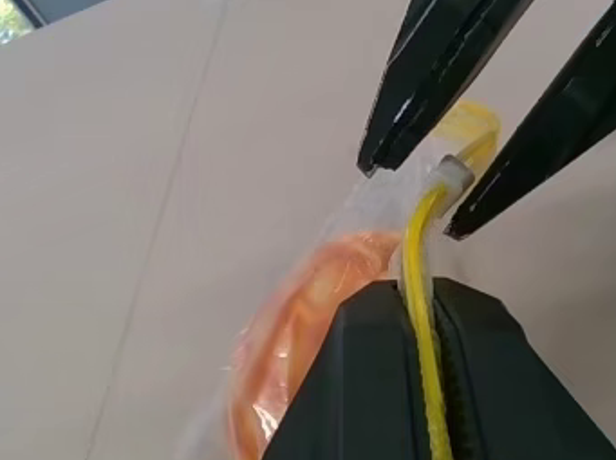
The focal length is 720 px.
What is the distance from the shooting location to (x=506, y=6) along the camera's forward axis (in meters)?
0.12

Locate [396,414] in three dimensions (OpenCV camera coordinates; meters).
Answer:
(0.009, 0.017, 0.066)

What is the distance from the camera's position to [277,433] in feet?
0.23

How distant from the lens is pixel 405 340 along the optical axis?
76 millimetres

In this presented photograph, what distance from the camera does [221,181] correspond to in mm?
354

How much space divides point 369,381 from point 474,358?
0.037 feet

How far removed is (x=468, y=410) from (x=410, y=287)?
0.02 metres

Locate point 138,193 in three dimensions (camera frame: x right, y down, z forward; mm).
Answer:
(-88, -19, 380)

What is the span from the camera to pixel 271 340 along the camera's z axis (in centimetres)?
17.9

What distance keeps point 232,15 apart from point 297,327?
0.36 m

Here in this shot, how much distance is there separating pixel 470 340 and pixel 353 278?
7.6cm

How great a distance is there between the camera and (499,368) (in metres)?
0.07

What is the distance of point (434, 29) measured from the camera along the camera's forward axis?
0.12 meters

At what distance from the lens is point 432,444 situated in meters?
0.07

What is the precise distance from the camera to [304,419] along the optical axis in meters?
0.07

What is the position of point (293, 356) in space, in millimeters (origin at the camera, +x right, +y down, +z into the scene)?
(-3, 30, 170)

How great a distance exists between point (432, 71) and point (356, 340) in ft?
0.20
